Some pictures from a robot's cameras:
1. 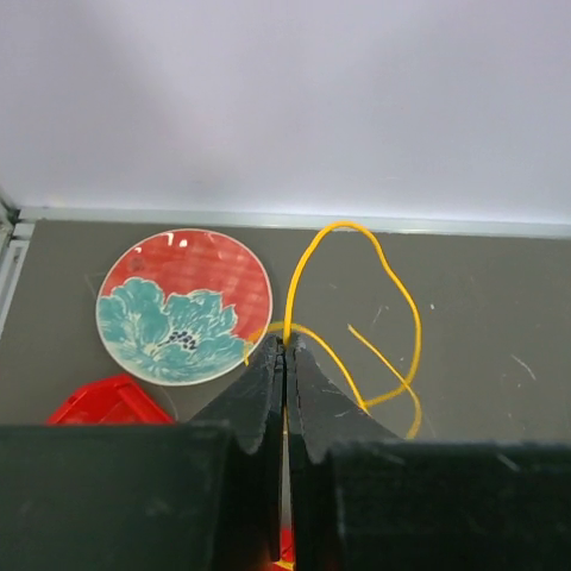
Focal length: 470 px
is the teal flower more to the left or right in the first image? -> left
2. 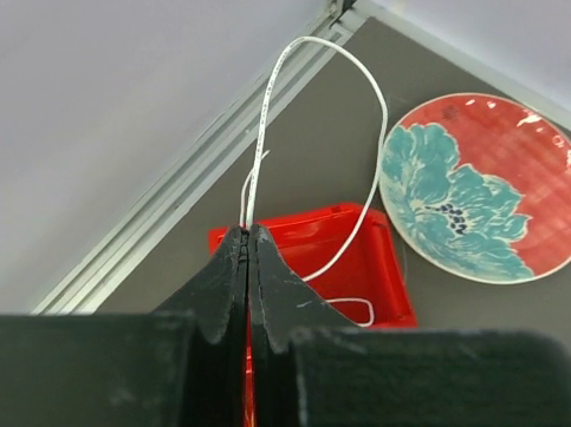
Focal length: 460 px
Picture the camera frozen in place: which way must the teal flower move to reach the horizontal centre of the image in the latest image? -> left
